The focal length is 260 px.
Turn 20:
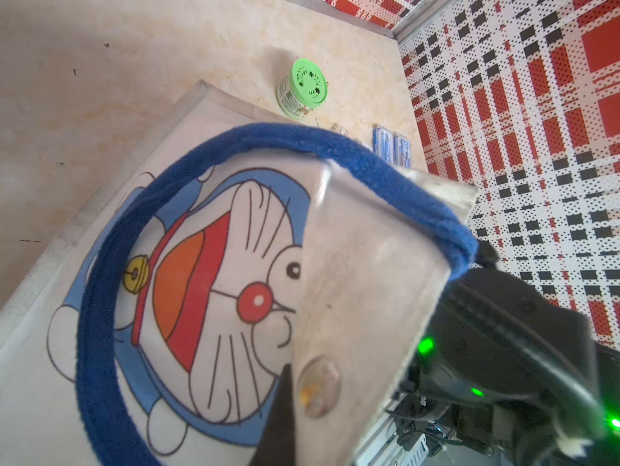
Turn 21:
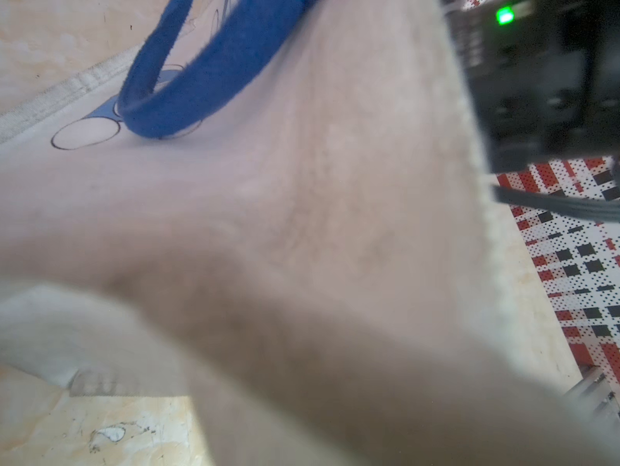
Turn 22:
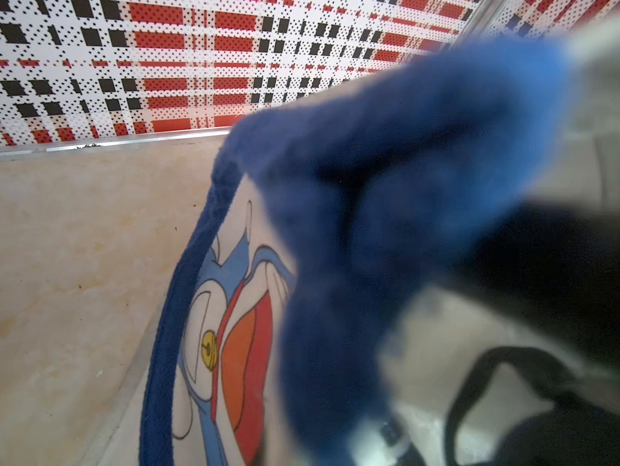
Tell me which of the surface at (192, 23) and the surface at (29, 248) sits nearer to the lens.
the surface at (29, 248)
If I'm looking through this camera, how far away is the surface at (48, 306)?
0.292 m
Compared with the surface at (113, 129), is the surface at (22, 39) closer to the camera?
yes
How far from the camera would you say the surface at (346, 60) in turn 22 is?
0.582 m
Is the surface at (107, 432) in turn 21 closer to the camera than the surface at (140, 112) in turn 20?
yes
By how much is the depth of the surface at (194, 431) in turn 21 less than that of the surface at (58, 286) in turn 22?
0.095 m
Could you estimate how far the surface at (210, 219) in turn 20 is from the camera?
0.139 m
